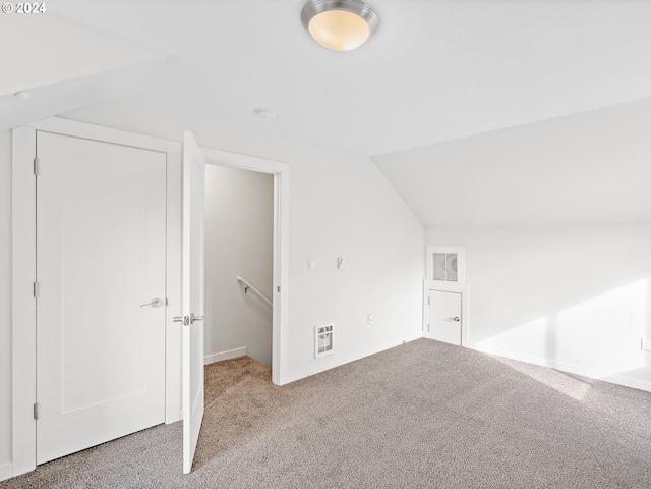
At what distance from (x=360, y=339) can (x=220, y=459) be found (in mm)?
2168

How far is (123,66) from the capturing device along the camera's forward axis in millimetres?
1744

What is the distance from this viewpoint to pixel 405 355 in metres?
4.14

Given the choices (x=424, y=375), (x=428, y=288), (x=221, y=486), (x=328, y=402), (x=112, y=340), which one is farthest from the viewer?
(x=428, y=288)

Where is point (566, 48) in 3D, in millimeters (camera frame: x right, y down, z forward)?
(1194, -972, 1718)

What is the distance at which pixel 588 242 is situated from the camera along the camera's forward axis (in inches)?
140

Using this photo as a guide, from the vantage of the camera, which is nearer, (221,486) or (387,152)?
(221,486)

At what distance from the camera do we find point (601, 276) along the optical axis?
3469 mm

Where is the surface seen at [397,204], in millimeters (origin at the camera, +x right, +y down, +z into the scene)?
(932, -522, 4500)

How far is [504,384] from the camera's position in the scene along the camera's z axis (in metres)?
3.30

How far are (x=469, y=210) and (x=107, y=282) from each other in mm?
3754

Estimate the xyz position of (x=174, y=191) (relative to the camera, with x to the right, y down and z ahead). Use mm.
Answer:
(-1121, -396, 2568)

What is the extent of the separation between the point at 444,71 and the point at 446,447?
93.0 inches

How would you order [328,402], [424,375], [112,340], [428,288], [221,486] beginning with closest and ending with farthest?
[221,486]
[112,340]
[328,402]
[424,375]
[428,288]

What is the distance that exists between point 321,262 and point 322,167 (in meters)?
0.98

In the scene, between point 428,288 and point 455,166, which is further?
point 428,288

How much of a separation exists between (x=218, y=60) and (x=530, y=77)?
71.2 inches

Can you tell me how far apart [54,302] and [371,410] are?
235cm

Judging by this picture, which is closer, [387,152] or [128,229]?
[128,229]

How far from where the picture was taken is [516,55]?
1.80m

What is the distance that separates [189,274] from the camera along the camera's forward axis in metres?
2.09

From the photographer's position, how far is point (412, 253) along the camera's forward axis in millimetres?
4730

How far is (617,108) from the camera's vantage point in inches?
93.9
